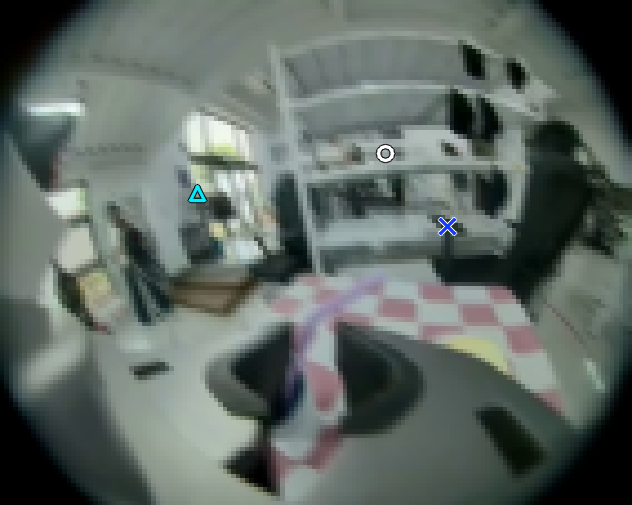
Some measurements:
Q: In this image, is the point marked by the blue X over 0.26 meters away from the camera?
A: Yep
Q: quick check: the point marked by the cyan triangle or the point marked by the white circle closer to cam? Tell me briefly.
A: The point marked by the cyan triangle sits closer.
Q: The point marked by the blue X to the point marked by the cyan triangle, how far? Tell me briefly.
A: Just about 3.25 meters.
